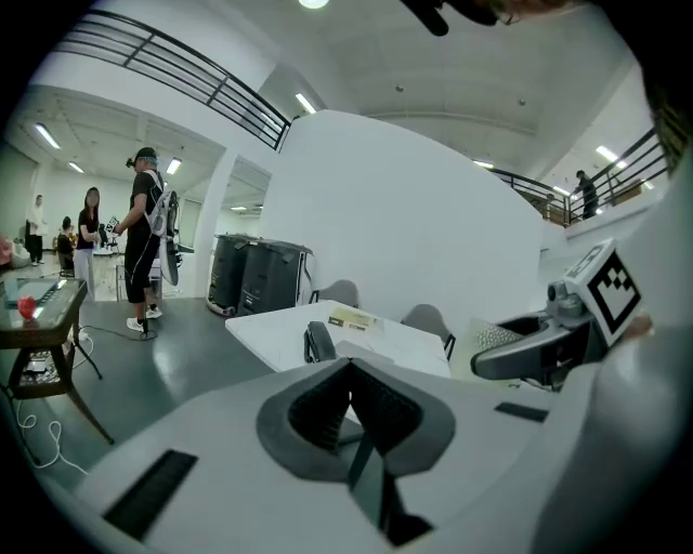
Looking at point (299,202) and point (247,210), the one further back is point (247,210).
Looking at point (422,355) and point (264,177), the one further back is point (264,177).
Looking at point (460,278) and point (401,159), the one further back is point (401,159).
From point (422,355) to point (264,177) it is 3.85m.
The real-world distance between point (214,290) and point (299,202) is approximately 1.71m.
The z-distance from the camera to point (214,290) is 1.78m.
